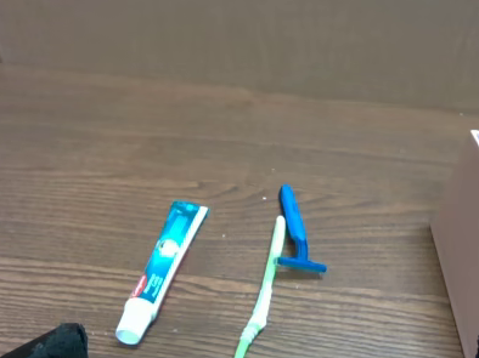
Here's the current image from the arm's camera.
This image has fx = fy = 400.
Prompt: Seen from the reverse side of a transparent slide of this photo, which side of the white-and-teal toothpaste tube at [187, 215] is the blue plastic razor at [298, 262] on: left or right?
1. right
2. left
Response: 2. left

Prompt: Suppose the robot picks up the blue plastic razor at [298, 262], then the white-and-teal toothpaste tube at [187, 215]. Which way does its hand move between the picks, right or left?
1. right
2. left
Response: 2. left

